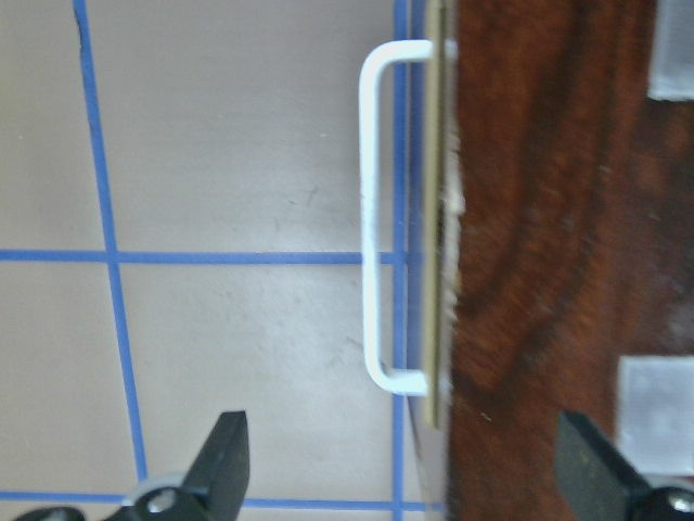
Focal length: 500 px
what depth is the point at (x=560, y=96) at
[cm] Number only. 18.1
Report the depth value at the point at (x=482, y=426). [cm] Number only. 21.5
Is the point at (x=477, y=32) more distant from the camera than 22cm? No.
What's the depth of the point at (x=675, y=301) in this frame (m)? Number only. 0.197
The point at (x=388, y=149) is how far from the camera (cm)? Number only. 39.1
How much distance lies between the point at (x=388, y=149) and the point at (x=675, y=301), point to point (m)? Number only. 0.240
